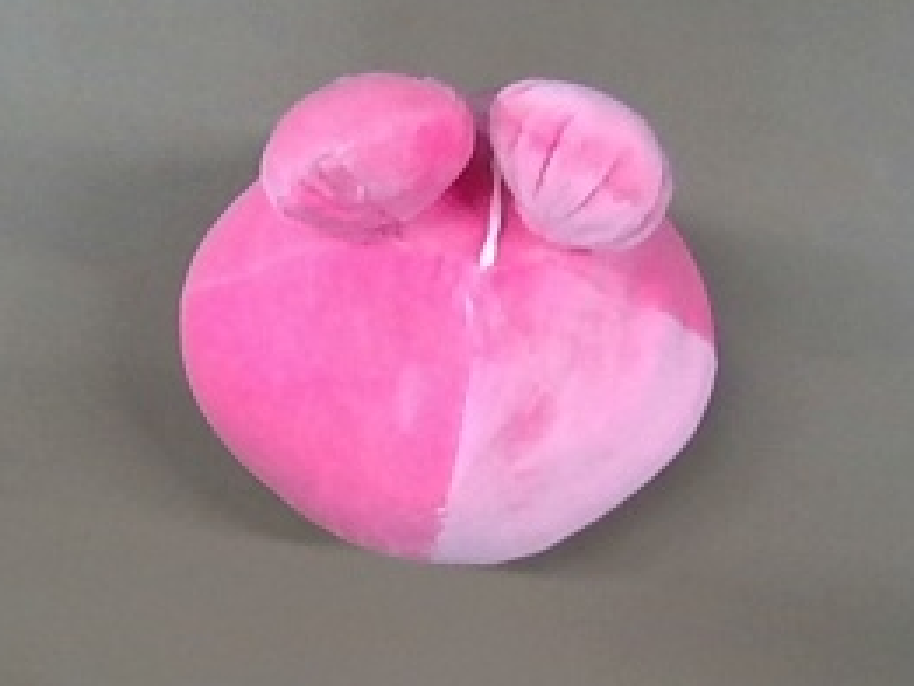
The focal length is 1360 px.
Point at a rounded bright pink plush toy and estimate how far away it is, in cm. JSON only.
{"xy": [442, 316], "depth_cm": 40.0}
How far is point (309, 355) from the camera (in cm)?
42.5
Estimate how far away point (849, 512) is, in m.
0.559
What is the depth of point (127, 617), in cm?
56.9
